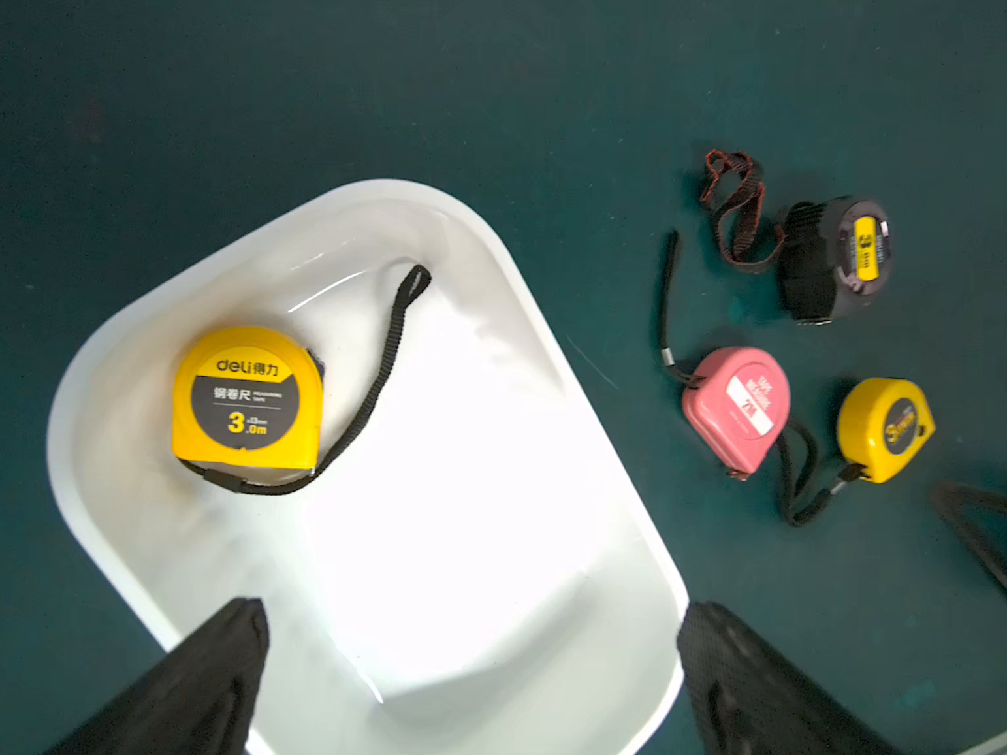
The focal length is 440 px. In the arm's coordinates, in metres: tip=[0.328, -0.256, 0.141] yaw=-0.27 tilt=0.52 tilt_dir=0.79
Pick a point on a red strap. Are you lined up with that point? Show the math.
Red strap: pixel (745, 202)
Where the gripper would land: (406, 483)
Offset right in the image ≈ 0.195 m
Offset up in the image ≈ 0.143 m
Image right, in the arm's axes = (cos(yaw), sin(yaw)) = (cos(-0.27), sin(-0.27)) = (0.964, -0.267)
Image up, in the arm's axes = (-sin(yaw), cos(yaw)) = (0.267, 0.964)
Move = offset right × image right + offset up × image up = 0.195 × (0.964, -0.267) + 0.143 × (0.267, 0.964) = (0.226, 0.086) m
New position = tip + move = (0.328, -0.256) + (0.226, 0.086) = (0.554, -0.170) m
Length of the move = √(0.226² + 0.086²) = 0.242 m
Lined up (within 0.02 m)? 0.242 ≥ 0.02, so no
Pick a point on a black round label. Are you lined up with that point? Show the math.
Black round label: pixel (902, 417)
Where the gripper would land: (406, 483)
Offset right in the image ≈ 0.308 m
Offset up in the image ≈ 0.024 m
Image right, in the arm's axes = (cos(yaw), sin(yaw)) = (cos(-0.27), sin(-0.27)) = (0.964, -0.267)
Image up, in the arm's axes = (-sin(yaw), cos(yaw)) = (0.267, 0.964)
Move = offset right × image right + offset up × image up = 0.308 × (0.964, -0.267) + 0.024 × (0.267, 0.964) = (0.303, -0.059) m
New position = tip + move = (0.328, -0.256) + (0.303, -0.059) = (0.631, -0.315) m
Length of the move = √(0.303² + (-0.059)²) = 0.309 m
Lined up (within 0.02 m)? 0.309 ≥ 0.02, so no
